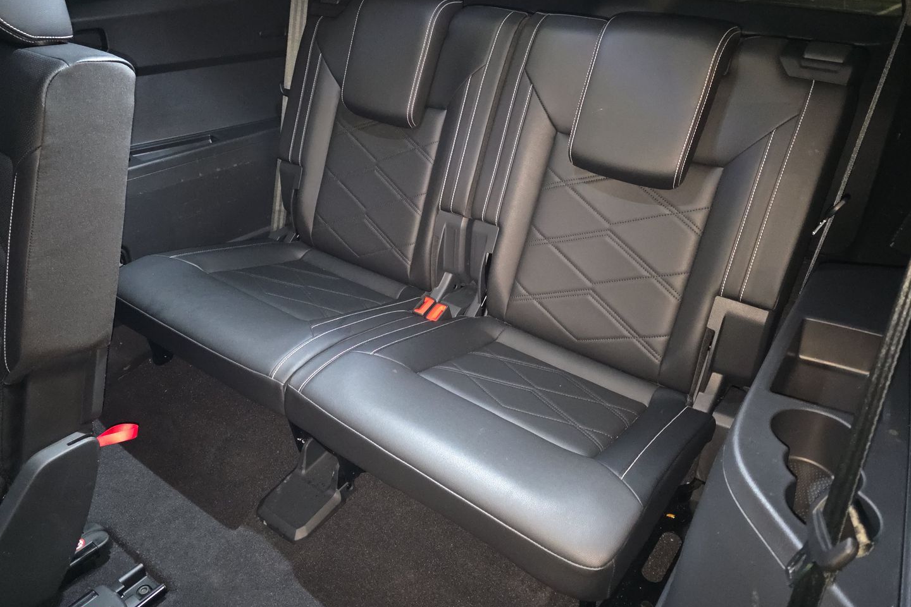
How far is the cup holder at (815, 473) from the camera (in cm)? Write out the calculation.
Edge pixels: (829, 415), (872, 539)
True size ≈ 14.8 cm
Size in the image = √((872 − 829)² + (539 − 415)²) = 131 px
Focal length ≈ 670 px
Depth = focal length × true size ÷ size in the image = 670 × 14.8 ÷ 131 = 75.7 cm
